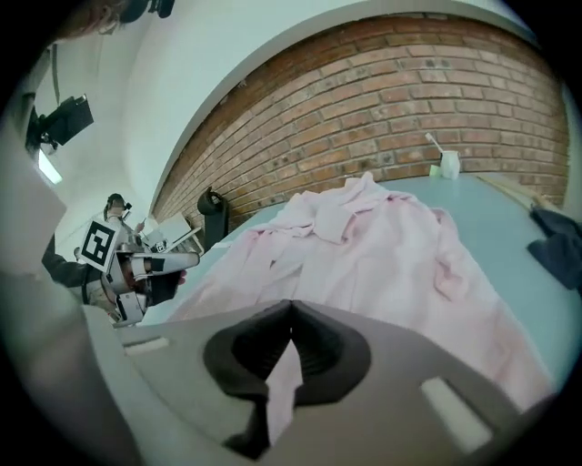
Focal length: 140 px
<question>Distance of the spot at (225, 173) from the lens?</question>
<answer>819 millimetres.</answer>
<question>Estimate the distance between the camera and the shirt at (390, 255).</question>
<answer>167 millimetres.</answer>
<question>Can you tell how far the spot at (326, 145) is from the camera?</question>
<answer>512 millimetres.</answer>
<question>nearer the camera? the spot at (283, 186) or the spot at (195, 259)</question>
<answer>The spot at (195, 259).</answer>
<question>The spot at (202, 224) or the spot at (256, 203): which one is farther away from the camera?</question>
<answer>The spot at (202, 224).</answer>
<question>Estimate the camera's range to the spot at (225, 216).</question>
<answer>720 millimetres.</answer>
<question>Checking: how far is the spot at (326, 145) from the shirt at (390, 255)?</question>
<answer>528 millimetres.</answer>
